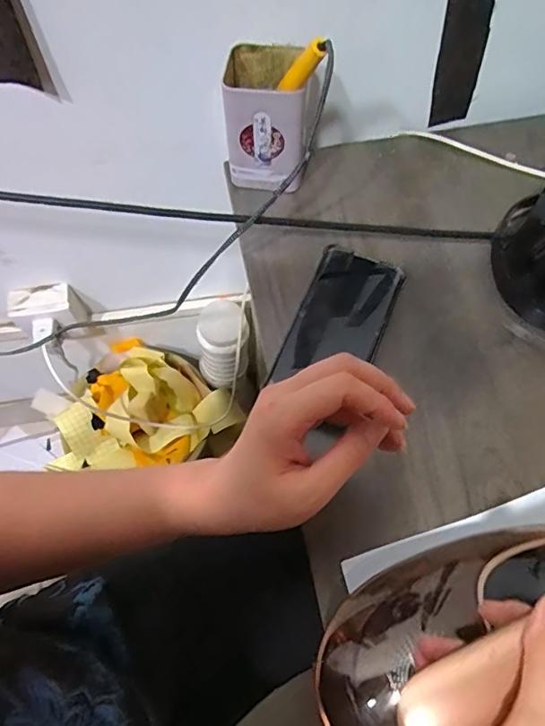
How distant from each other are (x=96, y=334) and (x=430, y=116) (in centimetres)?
59.2

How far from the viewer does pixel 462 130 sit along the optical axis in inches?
22.84

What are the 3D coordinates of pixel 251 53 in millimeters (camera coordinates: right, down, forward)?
(-19, -275, 456)

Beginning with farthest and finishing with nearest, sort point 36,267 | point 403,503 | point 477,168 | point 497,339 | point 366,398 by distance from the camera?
point 36,267
point 477,168
point 497,339
point 403,503
point 366,398

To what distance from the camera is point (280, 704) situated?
0.93m

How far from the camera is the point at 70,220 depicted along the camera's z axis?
23.93 inches

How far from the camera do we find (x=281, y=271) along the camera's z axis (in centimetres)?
49.4

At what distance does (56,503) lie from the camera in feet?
1.13

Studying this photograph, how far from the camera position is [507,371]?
1.467 feet

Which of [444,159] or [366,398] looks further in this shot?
[444,159]

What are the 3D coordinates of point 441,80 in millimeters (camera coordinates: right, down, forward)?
(174, -292, 529)

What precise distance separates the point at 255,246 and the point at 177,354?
0.48 m

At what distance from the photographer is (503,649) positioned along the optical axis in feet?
0.80

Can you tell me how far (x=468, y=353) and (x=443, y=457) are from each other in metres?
0.10

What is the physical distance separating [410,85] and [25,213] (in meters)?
0.45

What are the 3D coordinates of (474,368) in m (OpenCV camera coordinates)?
(0.176, 0.005, 0.448)

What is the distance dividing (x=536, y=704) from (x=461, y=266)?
0.37 meters

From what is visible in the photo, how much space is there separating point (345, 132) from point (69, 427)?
24.57 inches

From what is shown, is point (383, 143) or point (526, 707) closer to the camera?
point (526, 707)

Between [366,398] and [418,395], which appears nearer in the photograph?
[366,398]

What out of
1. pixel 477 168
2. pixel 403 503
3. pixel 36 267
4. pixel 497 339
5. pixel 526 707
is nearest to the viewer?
pixel 526 707

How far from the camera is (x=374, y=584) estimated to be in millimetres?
339

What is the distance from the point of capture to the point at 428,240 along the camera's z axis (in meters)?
0.50
